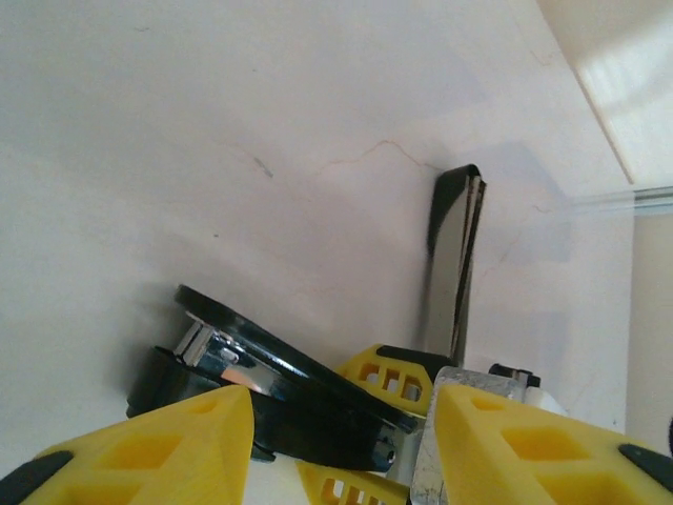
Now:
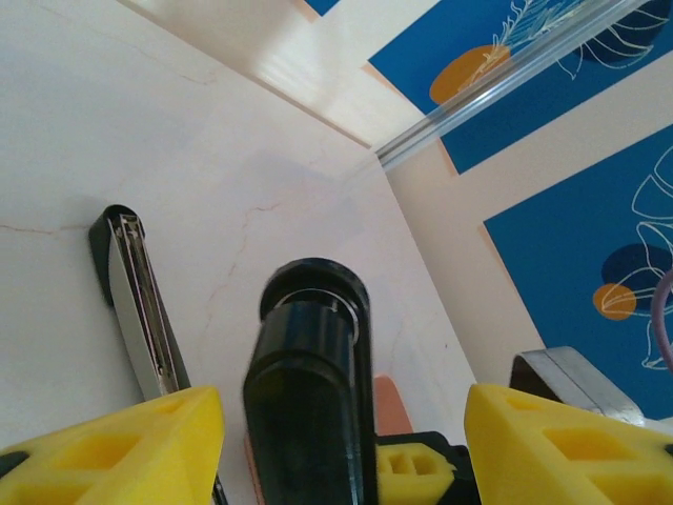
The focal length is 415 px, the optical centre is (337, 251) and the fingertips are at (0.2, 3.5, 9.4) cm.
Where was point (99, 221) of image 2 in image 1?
[456, 171]
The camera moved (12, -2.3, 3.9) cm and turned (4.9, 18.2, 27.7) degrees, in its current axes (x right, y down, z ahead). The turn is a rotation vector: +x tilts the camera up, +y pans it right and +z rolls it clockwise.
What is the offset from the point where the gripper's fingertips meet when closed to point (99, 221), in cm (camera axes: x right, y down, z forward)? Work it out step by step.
Same point in image 1: (456, 171)
Lens distortion: small
With the camera's turn undone = (456, 171) rotated by (-4.9, -18.2, -27.7) degrees = (285, 194)
Disparity in x = 285 − 99 = 186 px
Pixels from centre = 285 − 337 = -52 px
Depth = (focal length × move right − pixels from centre × move ahead) / disparity = (415 × 12 − (-52) × 3.9) / 186 = (4980 − (-202.8)) / 186 = 5182.8 / 186 = 27.9 cm
Right of the camera ≈ -16.2 cm
Down from the camera ≈ -2.1 cm
Offset = (right, down, depth) − fingertips = (-16.2, -2.1, 27.9) − (0.2, 3.5, 9.4) = (-16.4, -5.6, 18.5) cm
Is that point where the fingertips would close? no
